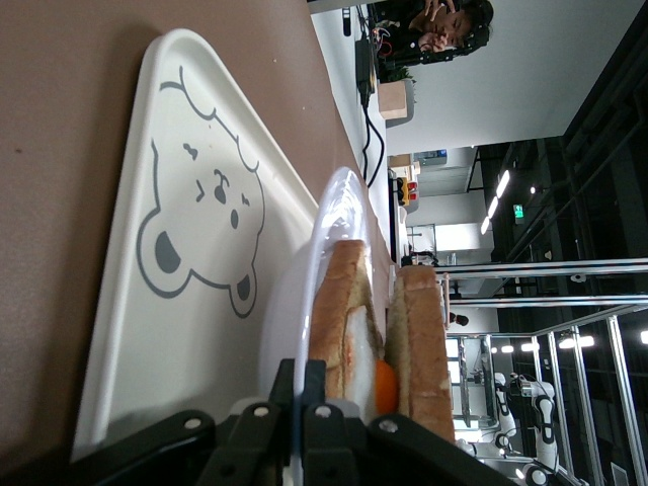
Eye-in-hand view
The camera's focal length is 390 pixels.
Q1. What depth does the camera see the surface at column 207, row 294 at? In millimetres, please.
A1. 183

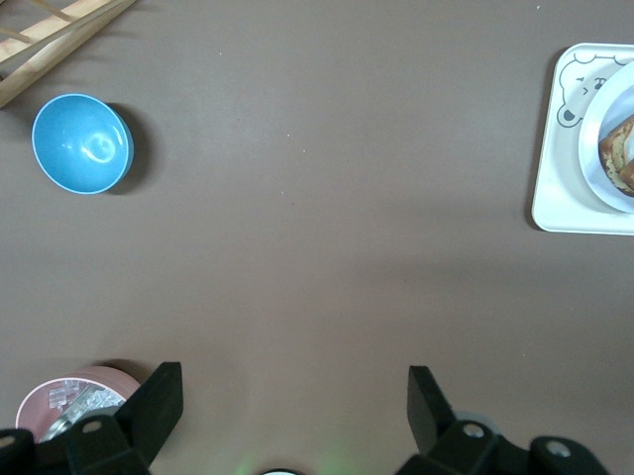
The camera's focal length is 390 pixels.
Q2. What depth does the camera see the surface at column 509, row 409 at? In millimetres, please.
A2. 656

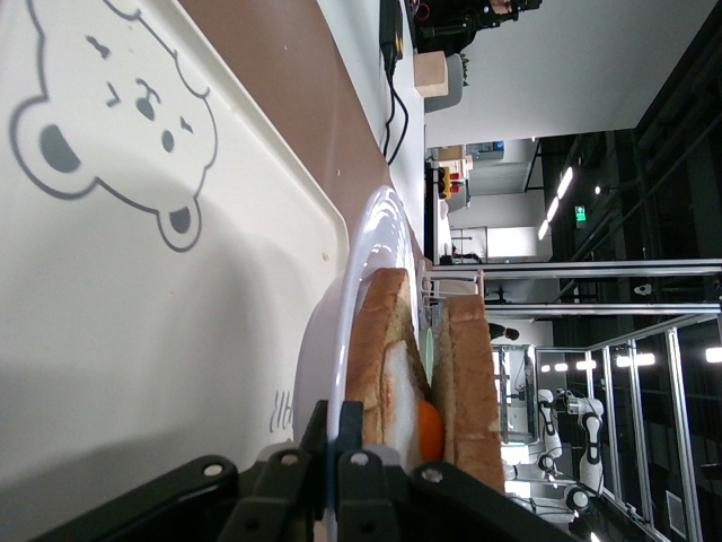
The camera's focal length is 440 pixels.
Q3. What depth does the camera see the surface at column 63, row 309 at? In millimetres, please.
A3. 159

